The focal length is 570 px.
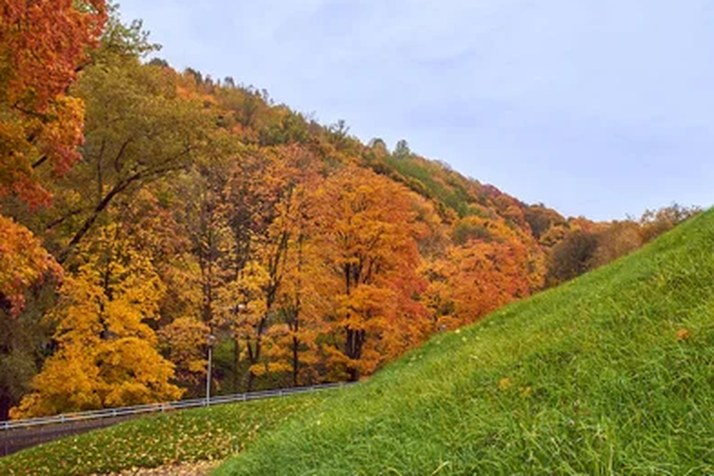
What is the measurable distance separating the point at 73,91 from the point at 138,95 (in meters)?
2.10

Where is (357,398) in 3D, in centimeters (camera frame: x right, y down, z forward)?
(0, 202, 748)

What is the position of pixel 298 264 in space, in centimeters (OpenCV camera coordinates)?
(-270, 117, 2671)

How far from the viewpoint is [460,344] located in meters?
9.61

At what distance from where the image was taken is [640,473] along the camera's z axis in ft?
8.13

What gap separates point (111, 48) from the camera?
22134mm

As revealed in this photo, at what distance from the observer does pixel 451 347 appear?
9698 millimetres

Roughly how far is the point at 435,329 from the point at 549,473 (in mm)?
25684

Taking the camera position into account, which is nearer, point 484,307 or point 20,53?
point 20,53

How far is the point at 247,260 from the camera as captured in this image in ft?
90.1

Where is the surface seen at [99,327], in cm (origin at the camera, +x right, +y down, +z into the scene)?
(-838, 288, 1883)

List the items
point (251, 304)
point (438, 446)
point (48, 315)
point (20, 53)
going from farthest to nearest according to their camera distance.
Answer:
point (251, 304)
point (48, 315)
point (20, 53)
point (438, 446)

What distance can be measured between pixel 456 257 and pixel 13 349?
1901 cm

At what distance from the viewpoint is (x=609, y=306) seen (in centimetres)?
574

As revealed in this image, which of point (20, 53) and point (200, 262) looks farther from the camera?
point (200, 262)

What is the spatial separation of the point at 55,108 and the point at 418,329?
61.6ft

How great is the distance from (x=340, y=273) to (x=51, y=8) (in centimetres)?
1980

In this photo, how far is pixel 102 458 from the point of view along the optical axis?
12850mm

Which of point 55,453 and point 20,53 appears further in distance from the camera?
point 55,453

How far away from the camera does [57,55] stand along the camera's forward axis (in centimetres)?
726

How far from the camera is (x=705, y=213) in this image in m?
11.6

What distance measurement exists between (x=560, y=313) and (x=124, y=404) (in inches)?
725

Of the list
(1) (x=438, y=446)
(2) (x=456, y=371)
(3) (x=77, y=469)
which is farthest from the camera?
(3) (x=77, y=469)
